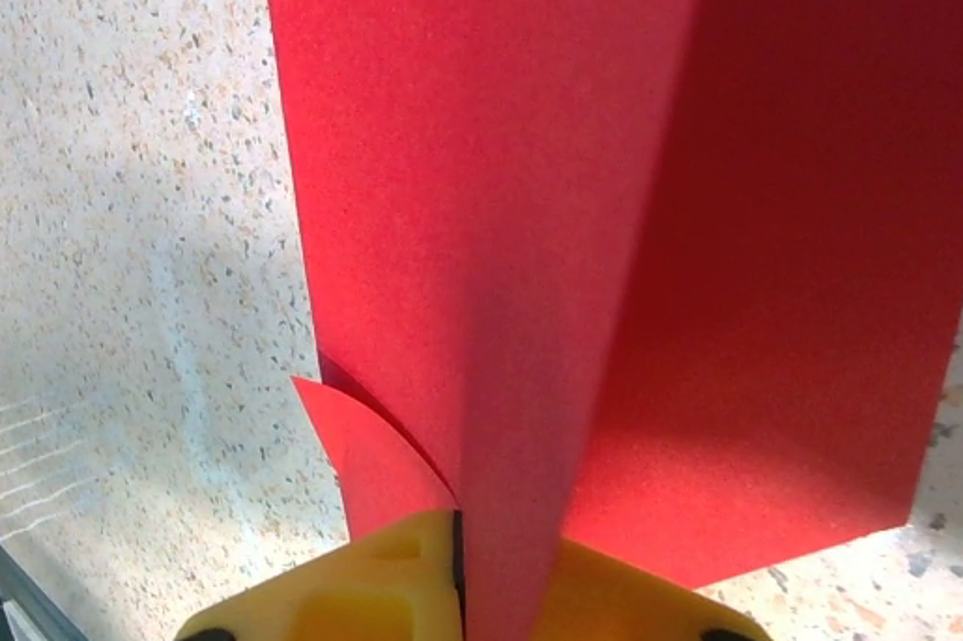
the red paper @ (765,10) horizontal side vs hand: right
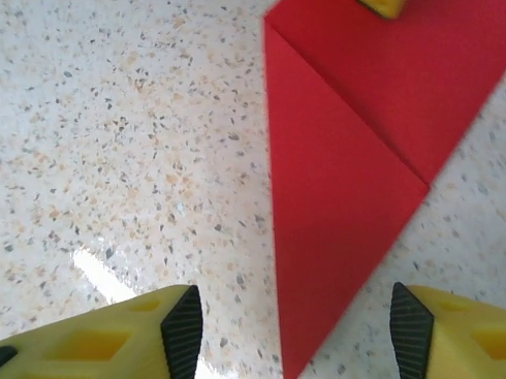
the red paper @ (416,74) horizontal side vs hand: right
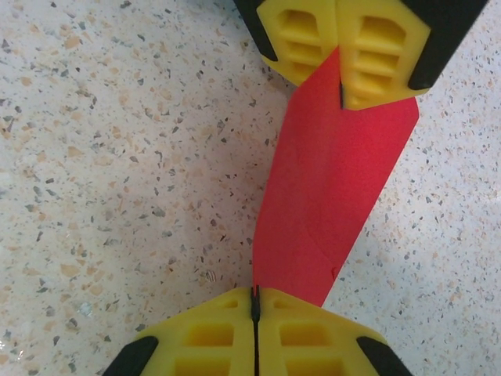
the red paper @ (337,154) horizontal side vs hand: right
